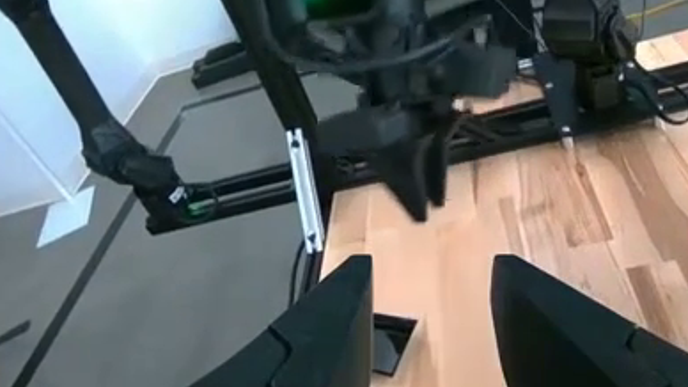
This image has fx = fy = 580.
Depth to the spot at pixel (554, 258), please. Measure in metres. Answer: That's 0.555 metres.
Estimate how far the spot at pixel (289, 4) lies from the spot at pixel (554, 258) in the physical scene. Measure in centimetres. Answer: Somewhere around 36.5 centimetres.
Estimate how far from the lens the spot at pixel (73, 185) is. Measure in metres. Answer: About 3.108 metres.
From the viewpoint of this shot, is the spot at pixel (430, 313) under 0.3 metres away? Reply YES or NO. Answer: NO
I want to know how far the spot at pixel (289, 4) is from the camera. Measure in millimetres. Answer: The spot at pixel (289, 4) sits about 345 millimetres away.
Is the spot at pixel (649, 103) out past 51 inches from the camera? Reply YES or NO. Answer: NO
